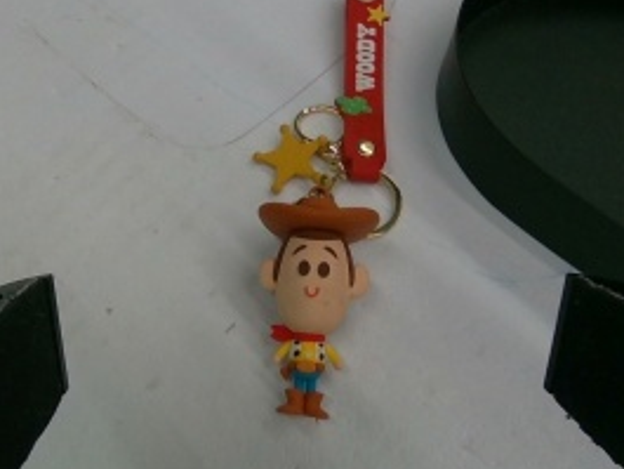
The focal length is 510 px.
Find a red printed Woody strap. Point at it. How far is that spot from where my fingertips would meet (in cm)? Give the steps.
Where the fingertips would meet: at (289, 302), depth ~ 11.2 cm
Red printed Woody strap: at (361, 102), depth ~ 21.0 cm
Ahead = object depth - fingertip depth = 21.0 - 11.2 = 9.8 cm
Right of the fingertips ~ 3.7 cm
Down from the fingertips ~ -7.6 cm
Distance = sqrt(ahead**2 + right**2 + down**2) = sqrt(9.8**2 + 3.7**2 + (-7.6)**2) = 12.9 cm
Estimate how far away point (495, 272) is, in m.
0.184
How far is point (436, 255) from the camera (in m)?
0.188
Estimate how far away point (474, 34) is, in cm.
22.9
